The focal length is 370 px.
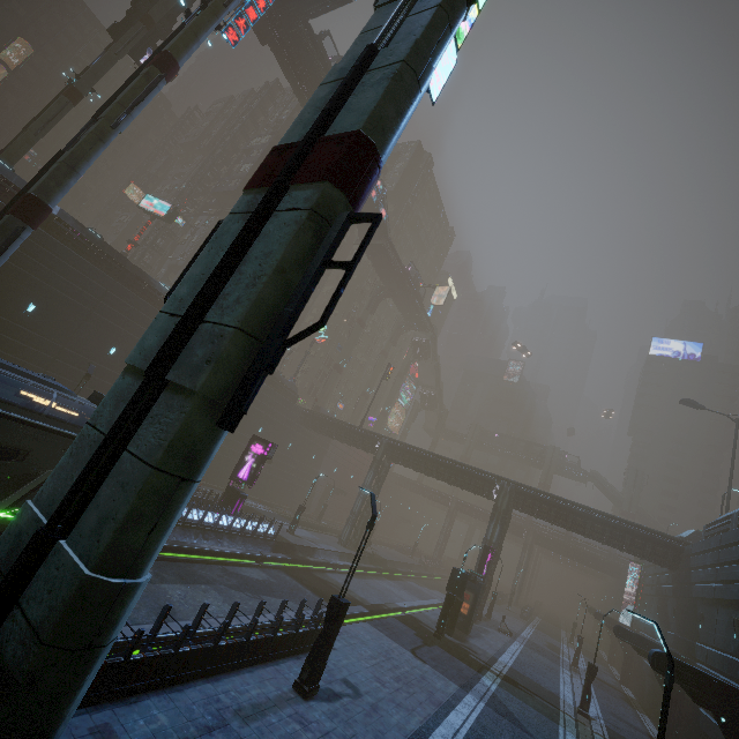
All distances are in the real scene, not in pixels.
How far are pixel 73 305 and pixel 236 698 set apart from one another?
27868 millimetres

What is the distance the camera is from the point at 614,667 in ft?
141

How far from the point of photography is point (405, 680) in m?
14.1

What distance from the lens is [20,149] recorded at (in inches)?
971

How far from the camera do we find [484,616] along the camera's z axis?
36719 millimetres

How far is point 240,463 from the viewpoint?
26.5 metres

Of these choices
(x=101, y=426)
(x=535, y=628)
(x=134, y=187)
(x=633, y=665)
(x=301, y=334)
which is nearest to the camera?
(x=301, y=334)

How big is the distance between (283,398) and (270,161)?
40390 millimetres

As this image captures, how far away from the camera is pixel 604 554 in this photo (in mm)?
55969

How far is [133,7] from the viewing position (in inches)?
1122

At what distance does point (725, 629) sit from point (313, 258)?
26903mm

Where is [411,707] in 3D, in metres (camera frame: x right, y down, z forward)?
(1.41, 11.28, 12.34)

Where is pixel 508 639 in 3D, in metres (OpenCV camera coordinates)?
(11.68, 22.63, 31.02)

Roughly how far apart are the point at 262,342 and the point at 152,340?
5.91ft

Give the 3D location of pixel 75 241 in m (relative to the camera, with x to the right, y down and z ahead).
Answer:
(-20.70, -8.99, 26.03)

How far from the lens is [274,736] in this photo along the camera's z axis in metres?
8.25

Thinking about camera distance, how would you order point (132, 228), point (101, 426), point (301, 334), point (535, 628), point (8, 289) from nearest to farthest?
point (301, 334) → point (101, 426) → point (8, 289) → point (535, 628) → point (132, 228)

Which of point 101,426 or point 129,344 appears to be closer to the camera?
point 101,426

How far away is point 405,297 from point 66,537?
62512 mm

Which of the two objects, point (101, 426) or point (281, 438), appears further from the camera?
point (281, 438)

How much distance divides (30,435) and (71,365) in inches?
749

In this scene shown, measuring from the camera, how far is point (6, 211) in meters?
14.2

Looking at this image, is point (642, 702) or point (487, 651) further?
point (642, 702)
